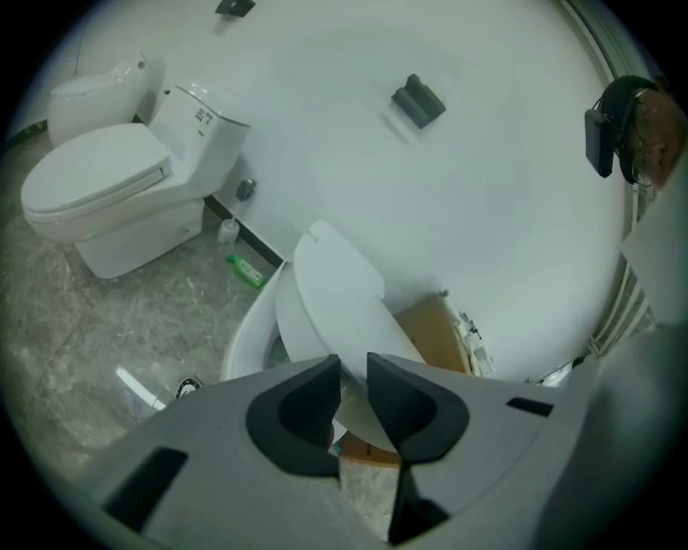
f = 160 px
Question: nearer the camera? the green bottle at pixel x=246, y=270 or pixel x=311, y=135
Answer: pixel x=311, y=135

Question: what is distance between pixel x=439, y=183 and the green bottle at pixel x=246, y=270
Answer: around 98.5 cm

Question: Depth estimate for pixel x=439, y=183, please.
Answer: around 57.1 cm

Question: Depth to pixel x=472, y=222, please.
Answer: around 63.1 cm

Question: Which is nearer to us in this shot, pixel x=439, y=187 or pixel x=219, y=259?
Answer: pixel x=439, y=187

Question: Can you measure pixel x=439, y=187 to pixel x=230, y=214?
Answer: around 107.2 cm

